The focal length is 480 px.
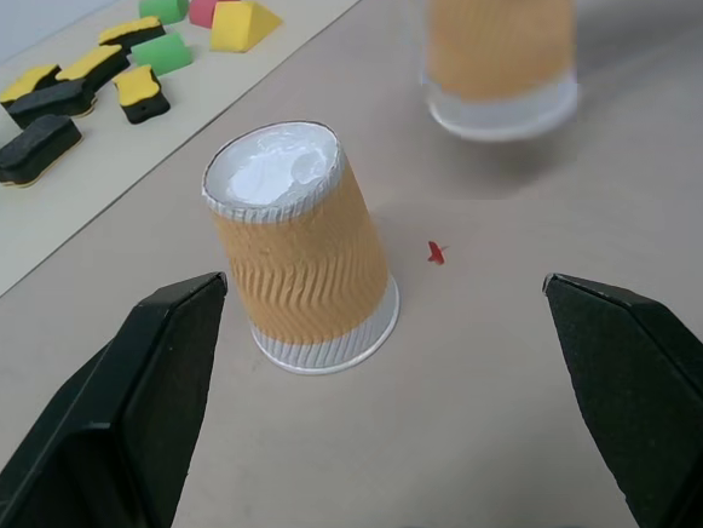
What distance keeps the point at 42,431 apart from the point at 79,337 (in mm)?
216

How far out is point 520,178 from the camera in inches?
10.50

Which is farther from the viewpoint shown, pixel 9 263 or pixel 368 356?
pixel 9 263

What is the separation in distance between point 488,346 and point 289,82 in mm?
288

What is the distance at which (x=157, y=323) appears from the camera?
0.073 meters

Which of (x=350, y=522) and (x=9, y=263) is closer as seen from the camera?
(x=350, y=522)

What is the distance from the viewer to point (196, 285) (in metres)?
0.089

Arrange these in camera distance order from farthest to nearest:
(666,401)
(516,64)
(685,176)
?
(685,176)
(516,64)
(666,401)

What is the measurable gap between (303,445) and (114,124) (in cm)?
34.2

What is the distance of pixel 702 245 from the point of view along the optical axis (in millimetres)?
215

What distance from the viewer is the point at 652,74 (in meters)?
0.306

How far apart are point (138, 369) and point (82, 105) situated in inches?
17.62

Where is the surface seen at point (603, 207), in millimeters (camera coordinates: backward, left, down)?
(-241, -125, -28)

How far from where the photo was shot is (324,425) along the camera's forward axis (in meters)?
0.193

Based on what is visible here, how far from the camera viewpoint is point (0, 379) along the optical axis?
23.9cm

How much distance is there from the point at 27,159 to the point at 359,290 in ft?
1.021

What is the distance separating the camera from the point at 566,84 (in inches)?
8.25

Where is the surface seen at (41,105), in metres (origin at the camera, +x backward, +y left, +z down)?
(-0.419, 0.273, -0.140)

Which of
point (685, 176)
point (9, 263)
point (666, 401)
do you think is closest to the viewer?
point (666, 401)

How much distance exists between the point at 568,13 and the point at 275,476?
0.708ft

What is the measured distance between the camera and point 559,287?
0.321 feet

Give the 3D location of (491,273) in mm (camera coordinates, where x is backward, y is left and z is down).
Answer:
(-228, -66, 4)

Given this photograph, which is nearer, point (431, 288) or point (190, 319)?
point (190, 319)
